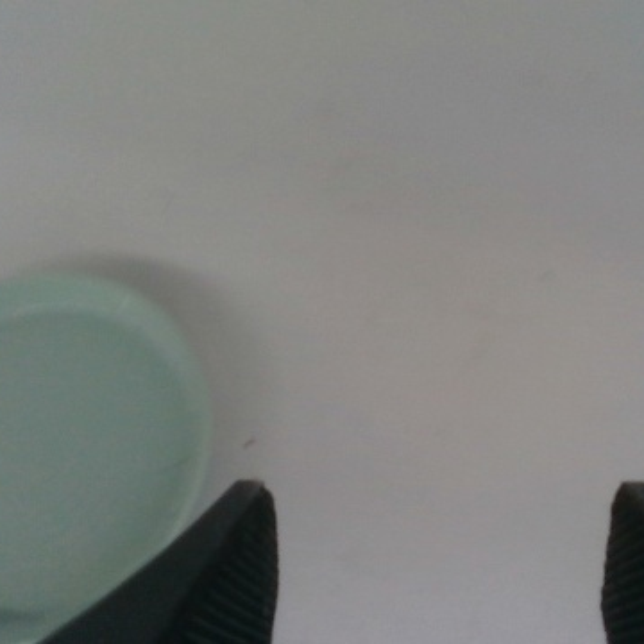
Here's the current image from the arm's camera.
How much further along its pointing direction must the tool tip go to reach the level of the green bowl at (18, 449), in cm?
approx. 27.9 cm
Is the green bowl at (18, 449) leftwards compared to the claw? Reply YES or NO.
YES
